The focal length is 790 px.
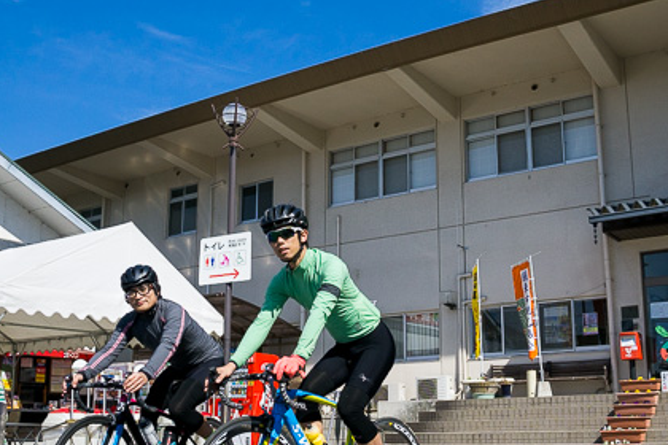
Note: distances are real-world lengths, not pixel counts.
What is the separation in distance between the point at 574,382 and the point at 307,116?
10.7m

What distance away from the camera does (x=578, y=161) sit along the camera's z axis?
740 inches

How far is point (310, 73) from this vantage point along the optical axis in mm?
20962

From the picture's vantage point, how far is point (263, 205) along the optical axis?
80.5 ft

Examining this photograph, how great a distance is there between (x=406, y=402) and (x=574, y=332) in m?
4.43

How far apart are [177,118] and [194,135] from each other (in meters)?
1.12

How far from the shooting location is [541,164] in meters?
19.5

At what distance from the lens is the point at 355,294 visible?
15.3 feet

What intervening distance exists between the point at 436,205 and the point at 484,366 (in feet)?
14.7

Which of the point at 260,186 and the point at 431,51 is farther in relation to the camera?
the point at 260,186

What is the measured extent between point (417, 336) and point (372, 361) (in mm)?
16153

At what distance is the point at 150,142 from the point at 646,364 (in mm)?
15685

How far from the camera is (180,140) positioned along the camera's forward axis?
2496 centimetres

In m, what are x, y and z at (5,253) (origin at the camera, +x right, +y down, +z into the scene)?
(-5.16, 0.50, 12.88)

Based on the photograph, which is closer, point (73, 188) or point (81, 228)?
point (81, 228)

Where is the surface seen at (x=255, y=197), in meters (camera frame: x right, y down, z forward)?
(-2.42, -0.75, 24.87)

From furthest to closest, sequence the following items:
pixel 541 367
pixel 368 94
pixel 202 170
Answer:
1. pixel 202 170
2. pixel 368 94
3. pixel 541 367

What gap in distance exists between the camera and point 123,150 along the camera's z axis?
83.5 feet

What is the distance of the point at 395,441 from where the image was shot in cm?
504

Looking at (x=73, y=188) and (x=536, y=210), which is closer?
(x=536, y=210)

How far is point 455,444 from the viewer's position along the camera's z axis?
13.8m

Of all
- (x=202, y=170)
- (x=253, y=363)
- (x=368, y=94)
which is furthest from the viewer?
(x=202, y=170)

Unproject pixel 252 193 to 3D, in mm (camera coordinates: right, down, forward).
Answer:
(-2528, -902, 24981)
